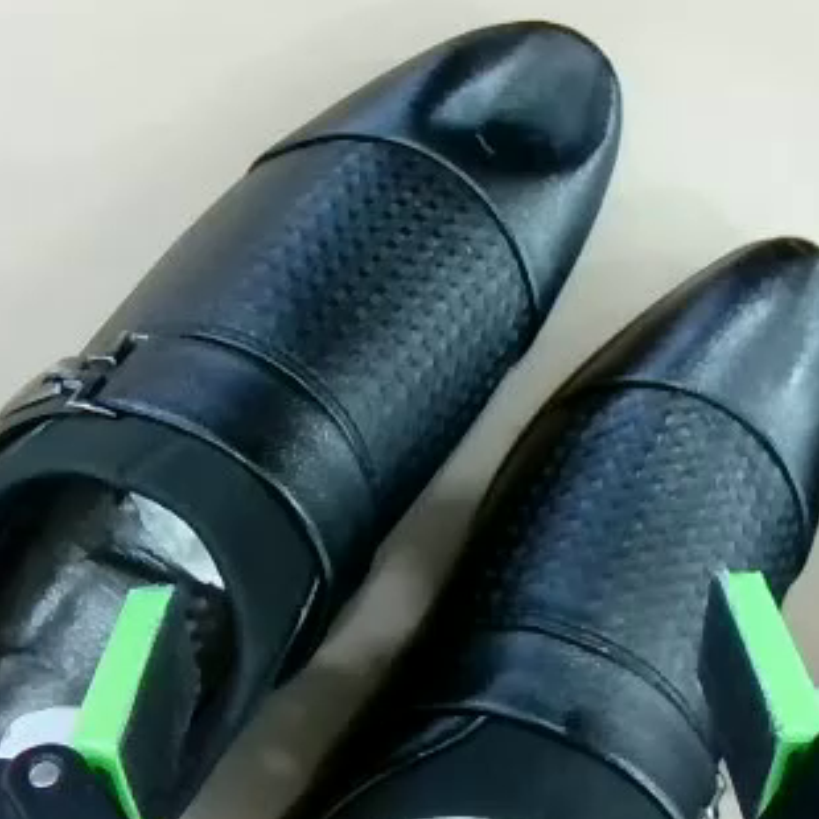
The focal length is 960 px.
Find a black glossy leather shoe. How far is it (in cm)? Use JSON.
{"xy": [231, 447], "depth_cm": 17.0}
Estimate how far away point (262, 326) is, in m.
0.19
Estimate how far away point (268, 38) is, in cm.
27.3
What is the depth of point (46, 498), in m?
0.16
